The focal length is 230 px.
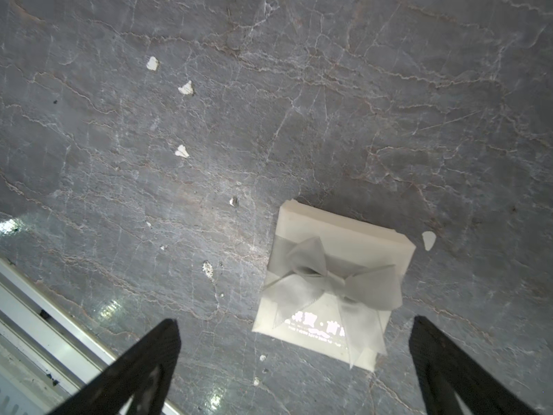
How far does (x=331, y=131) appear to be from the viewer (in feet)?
0.493

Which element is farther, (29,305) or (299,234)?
(29,305)

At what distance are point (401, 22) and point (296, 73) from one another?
6.8 cm

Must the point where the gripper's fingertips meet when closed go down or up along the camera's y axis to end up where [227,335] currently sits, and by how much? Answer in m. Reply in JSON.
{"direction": "down", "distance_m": 0.044}

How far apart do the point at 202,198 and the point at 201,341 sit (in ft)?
0.346

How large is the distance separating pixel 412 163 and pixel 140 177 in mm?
190

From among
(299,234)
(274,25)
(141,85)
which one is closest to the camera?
(299,234)

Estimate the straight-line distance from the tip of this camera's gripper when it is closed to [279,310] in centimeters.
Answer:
3.7

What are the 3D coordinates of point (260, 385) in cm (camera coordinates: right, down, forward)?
(-1.2, 12.8, 18.6)

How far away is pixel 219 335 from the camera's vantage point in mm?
187

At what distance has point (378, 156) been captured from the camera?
14.7 cm

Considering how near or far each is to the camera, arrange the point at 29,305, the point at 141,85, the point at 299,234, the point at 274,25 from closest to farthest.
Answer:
the point at 299,234 → the point at 274,25 → the point at 141,85 → the point at 29,305

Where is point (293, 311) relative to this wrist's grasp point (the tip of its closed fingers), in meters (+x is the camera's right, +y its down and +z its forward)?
(0.004, 0.004, 0.033)

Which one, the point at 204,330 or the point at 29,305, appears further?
the point at 29,305

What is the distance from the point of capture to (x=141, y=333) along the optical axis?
0.200 meters

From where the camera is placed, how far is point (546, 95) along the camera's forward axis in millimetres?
125

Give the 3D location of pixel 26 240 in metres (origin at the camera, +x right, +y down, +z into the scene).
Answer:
(-0.207, 0.025, 0.208)

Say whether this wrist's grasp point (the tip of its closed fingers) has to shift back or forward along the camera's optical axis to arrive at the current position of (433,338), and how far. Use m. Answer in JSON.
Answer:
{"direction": "back", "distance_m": 0.017}

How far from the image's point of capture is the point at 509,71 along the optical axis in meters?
0.127

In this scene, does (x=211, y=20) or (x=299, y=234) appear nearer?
(x=299, y=234)

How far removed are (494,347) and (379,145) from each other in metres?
0.147

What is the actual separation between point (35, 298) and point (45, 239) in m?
0.051

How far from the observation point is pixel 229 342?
18.6 cm

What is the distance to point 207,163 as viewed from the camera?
0.169 meters

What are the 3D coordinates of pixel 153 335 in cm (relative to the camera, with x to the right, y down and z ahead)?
(-4.3, 4.2, 8.6)

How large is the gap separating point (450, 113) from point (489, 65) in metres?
0.032

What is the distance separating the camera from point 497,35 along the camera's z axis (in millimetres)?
126
